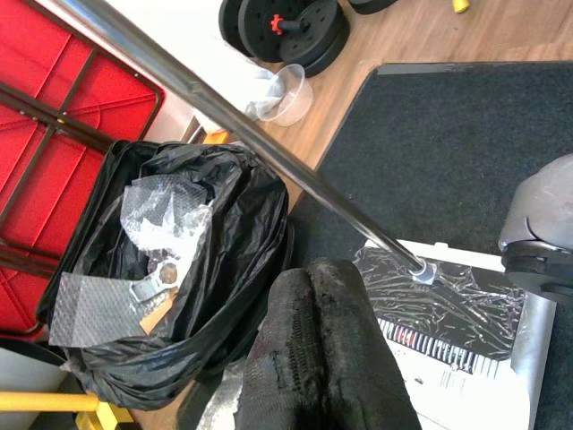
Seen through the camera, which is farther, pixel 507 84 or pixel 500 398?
pixel 507 84

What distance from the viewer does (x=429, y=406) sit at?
458 mm

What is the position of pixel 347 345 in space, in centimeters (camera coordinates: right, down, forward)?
(1.1, 2.4, 6.7)

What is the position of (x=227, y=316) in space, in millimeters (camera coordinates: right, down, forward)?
(-102, 174, 613)

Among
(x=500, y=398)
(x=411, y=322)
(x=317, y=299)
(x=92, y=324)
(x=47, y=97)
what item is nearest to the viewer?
(x=317, y=299)

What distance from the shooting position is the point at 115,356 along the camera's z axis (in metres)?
0.618

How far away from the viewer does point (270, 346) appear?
0.226 feet

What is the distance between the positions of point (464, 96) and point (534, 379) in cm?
46.4

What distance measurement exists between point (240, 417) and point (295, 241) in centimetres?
70.0

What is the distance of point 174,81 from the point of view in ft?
0.703

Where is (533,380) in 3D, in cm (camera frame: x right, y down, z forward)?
(25.7, 17.6, 38.1)

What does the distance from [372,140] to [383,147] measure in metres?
0.038

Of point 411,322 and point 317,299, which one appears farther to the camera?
point 411,322

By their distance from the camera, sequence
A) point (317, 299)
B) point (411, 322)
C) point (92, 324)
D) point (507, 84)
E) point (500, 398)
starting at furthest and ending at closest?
point (92, 324), point (507, 84), point (411, 322), point (500, 398), point (317, 299)

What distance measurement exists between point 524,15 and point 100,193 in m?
0.912

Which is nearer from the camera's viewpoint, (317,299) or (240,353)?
(317,299)

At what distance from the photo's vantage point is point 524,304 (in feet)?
1.285

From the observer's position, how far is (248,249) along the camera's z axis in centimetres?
66.2

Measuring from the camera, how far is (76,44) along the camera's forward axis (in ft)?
3.175

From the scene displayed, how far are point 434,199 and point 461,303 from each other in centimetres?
21.4

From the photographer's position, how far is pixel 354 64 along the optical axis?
884 mm

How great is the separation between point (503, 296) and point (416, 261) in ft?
0.325

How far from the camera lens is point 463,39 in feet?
2.295
